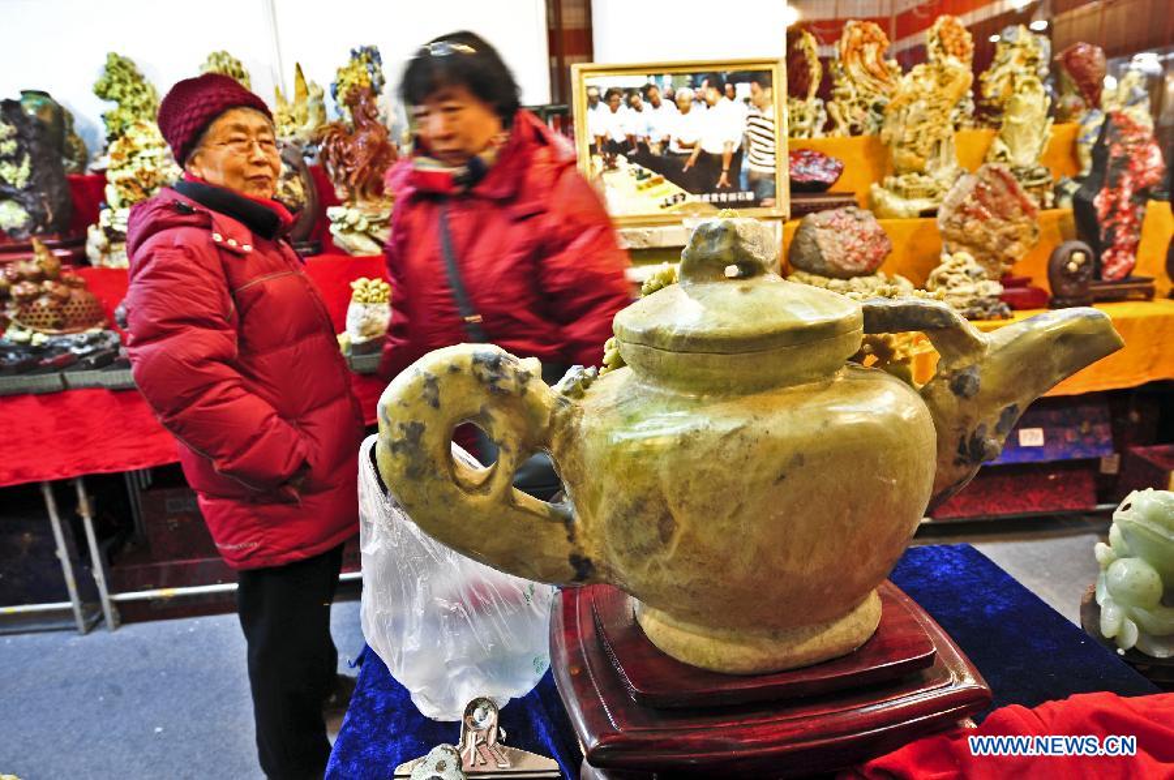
the teapot lid maximum length:
17.8 centimeters.
the yellow stone sculpture @ (x=725, y=449) maximum length:
55.9 centimeters.
measured depth of the yellow stone sculpture @ (x=725, y=449):
69.3 centimeters.
